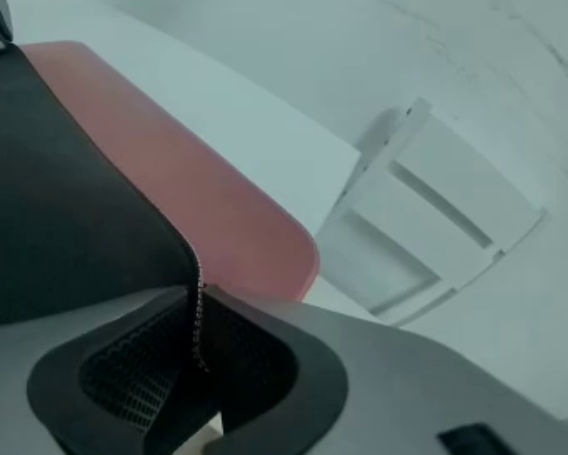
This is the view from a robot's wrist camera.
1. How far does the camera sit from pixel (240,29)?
41.8 centimetres.
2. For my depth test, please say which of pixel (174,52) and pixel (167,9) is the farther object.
Pixel (167,9).
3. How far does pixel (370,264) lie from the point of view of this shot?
64.1 centimetres.
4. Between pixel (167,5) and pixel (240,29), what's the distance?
22.5 centimetres.
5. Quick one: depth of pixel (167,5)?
40.9 centimetres.
